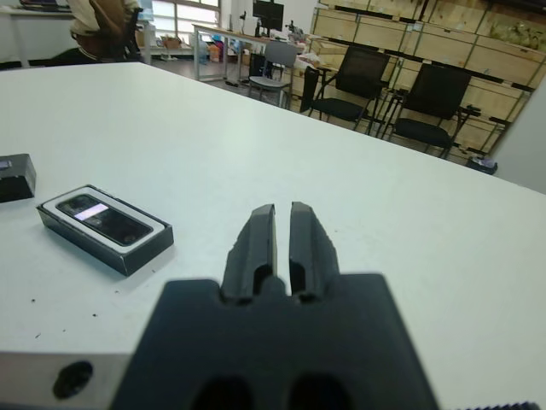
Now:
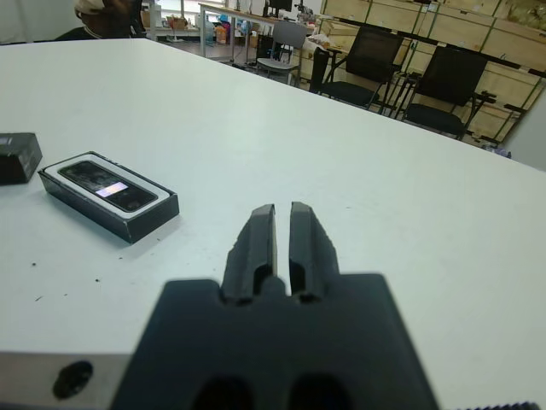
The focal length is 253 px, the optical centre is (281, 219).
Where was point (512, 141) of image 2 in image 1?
[498, 152]
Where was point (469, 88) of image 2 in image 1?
[455, 102]
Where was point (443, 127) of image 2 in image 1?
[430, 141]
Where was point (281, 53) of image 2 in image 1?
[272, 70]
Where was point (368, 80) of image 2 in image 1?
[358, 96]
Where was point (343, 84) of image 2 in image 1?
[333, 100]
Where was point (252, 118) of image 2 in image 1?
[244, 142]
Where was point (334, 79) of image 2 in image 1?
[325, 96]
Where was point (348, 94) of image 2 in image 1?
[338, 110]
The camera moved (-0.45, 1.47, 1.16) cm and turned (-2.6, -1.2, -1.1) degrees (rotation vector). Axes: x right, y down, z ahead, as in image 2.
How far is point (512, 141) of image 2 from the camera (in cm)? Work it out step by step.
In image 1: (498, 152)
Lens distortion: small
With the camera's turn undone = (498, 152) rotated by (2.6, 1.2, 1.1) degrees = (512, 143)
Parallax in y = 143 - 141 = 2 px, too small to triangulate
Depth by eye ~ 220.1 cm
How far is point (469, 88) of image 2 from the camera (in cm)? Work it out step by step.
In image 1: (455, 102)
Lens distortion: small
With the camera's turn undone = (455, 102) rotated by (2.6, 1.2, 1.1) degrees = (469, 89)
Parallax in y = 89 - 88 = 1 px, too small to triangulate
Depth by eye ~ 207.5 cm
